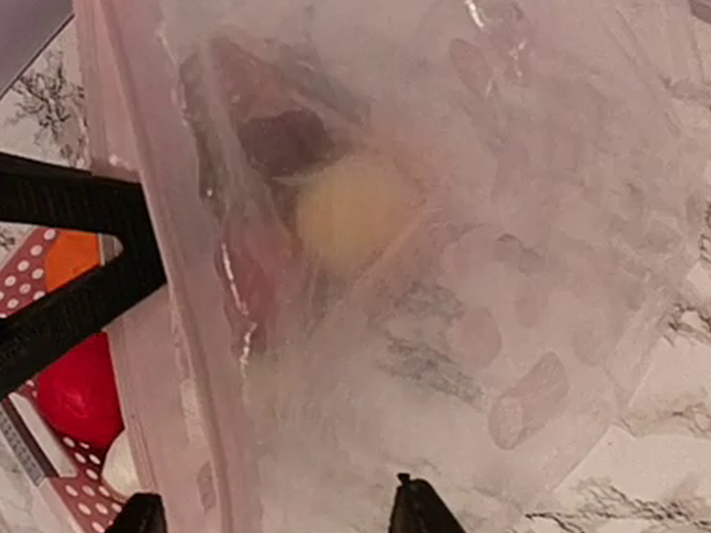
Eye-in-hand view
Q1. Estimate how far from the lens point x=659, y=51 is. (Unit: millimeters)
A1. 404 mm

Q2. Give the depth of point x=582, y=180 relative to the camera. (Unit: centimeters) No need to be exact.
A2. 39 cm

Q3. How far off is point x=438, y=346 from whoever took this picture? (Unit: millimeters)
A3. 356 mm

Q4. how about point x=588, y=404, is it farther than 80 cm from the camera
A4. No

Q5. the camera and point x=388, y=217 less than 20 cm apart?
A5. No

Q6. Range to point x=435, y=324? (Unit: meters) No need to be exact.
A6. 0.36 m

